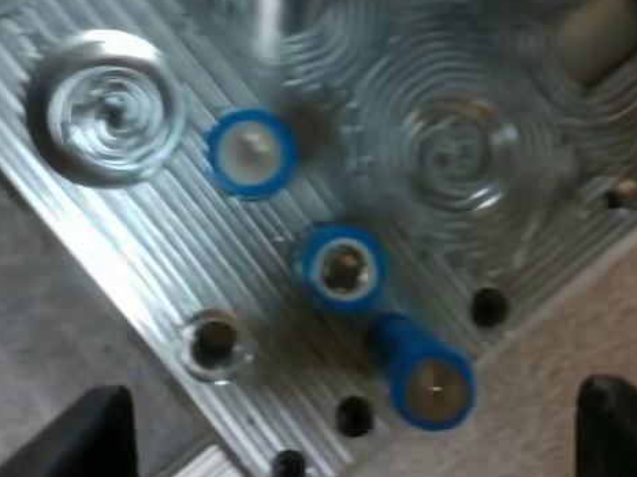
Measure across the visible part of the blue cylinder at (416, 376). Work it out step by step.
True span ≈ 1.9 cm
Opposite edges: (395, 408), (440, 341)
Apparent span = √((440 − 395)² + (408 − 341)²) = 81 px
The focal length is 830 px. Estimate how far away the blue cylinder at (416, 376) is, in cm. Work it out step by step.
Depth = focal length × true span / apparent span = 830 × 1.9 / 81 = 19.5 cm
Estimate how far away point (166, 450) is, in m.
0.273
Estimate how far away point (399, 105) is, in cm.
22.4
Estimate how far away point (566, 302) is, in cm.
28.2
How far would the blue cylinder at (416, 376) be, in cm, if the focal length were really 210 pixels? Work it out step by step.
Depth = focal length × true span / apparent span = 210 × 1.9 / 81 = 4.9 cm
